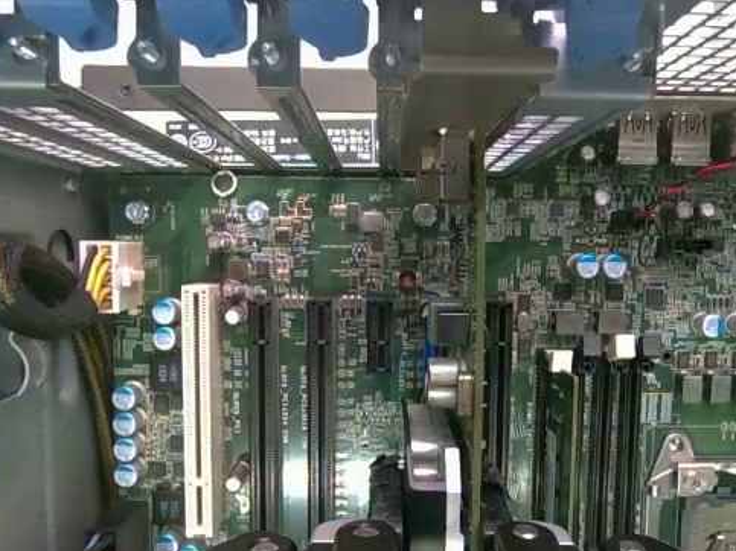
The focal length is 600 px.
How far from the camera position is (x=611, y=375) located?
204 mm

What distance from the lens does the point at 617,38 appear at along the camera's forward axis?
92mm

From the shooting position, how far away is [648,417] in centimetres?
21.0

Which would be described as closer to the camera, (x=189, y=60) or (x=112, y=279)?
(x=189, y=60)

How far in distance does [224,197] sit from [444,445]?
12.3 centimetres

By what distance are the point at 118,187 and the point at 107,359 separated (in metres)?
0.060

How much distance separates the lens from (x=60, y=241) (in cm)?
19.9

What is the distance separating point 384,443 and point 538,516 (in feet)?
0.203

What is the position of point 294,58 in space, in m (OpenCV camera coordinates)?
(-0.012, -0.036, 0.102)

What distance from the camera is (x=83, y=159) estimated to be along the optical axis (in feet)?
0.589

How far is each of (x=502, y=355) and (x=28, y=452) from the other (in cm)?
15.0

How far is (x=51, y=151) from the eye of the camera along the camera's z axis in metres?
0.167

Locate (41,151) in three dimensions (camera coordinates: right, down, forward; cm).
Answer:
(-8.7, -3.3, 16.6)

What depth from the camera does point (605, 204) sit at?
207 millimetres

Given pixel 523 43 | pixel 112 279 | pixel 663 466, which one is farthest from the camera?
pixel 663 466

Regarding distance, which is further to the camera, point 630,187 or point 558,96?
point 630,187

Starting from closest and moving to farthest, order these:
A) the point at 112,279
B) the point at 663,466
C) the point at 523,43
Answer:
the point at 523,43
the point at 112,279
the point at 663,466

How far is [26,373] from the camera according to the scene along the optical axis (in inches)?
6.50

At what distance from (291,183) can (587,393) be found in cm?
12.8

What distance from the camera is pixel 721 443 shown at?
0.209m

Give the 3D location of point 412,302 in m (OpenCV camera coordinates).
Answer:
(0.016, 0.009, 0.211)

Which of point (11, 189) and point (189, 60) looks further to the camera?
point (11, 189)

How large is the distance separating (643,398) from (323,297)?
121 mm
